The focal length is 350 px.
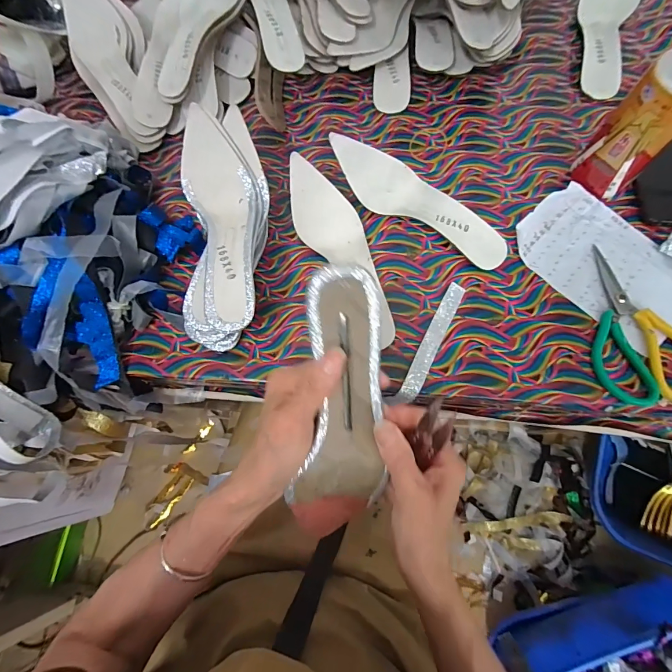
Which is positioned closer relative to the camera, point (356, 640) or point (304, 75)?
point (356, 640)

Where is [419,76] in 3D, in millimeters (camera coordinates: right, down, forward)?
(127, -394, 535)

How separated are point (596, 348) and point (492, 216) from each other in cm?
20.5

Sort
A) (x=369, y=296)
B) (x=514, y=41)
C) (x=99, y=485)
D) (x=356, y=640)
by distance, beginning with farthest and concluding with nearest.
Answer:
(x=99, y=485), (x=514, y=41), (x=356, y=640), (x=369, y=296)

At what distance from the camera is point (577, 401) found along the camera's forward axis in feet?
1.279

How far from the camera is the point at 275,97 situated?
20.58 inches

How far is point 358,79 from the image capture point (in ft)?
1.798

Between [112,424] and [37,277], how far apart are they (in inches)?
11.19

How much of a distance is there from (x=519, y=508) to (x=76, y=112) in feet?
4.310

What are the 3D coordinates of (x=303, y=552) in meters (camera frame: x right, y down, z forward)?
(-0.040, 0.268, 0.435)

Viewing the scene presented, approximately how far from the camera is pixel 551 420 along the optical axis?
453 mm

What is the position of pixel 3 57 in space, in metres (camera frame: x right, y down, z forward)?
(-0.537, -0.451, 0.569)

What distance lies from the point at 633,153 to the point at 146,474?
132.6 cm

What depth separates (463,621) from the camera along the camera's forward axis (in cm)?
26.4

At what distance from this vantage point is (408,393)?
0.401 metres

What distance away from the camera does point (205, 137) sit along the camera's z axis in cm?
40.6

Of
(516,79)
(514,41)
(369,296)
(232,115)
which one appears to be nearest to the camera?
(369,296)

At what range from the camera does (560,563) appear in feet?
2.999

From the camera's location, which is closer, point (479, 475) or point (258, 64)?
point (258, 64)

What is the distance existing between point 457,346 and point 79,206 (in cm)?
47.9

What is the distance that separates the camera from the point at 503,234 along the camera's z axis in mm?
451

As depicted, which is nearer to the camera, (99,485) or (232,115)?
(232,115)

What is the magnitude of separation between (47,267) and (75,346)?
95mm
